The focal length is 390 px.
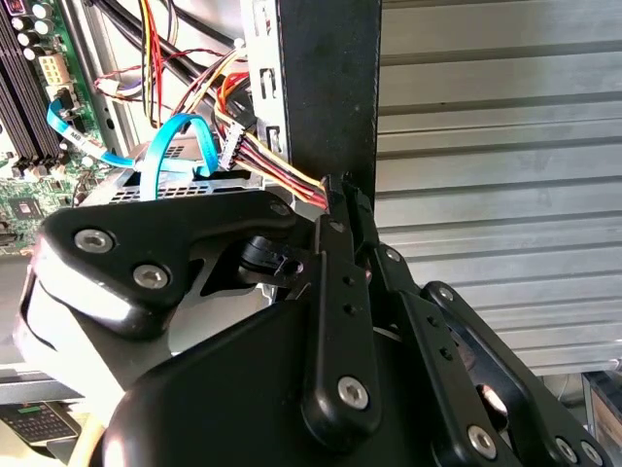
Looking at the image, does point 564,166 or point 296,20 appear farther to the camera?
point 564,166

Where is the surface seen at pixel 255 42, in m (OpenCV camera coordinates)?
(-0.020, -0.068, 0.138)

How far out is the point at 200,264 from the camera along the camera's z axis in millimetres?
99

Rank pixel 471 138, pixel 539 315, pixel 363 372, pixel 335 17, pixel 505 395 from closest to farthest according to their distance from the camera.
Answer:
pixel 363 372
pixel 505 395
pixel 335 17
pixel 471 138
pixel 539 315

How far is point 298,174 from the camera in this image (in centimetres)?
15.6

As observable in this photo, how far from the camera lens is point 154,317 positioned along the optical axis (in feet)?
0.237

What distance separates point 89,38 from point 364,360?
309mm

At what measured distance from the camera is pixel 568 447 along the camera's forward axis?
0.081 m

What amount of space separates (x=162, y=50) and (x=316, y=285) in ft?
0.694

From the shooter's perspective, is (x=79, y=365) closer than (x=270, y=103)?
Yes

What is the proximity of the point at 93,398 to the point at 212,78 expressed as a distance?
19.7 centimetres

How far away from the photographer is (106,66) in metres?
0.285

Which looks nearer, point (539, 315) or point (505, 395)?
point (505, 395)

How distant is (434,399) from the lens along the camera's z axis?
0.244 feet

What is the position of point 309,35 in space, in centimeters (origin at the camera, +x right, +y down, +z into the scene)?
(0.0, -6.9, 13.4)

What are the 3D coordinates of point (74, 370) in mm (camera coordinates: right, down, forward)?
(-46, 27, 74)

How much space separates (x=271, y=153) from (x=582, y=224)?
38.3 centimetres

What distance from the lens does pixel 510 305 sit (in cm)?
45.2

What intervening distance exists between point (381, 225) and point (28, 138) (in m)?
0.310

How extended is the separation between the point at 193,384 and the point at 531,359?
56.0 cm

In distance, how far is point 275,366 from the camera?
72mm

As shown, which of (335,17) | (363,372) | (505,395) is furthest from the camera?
(335,17)

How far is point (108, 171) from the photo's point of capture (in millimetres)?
318
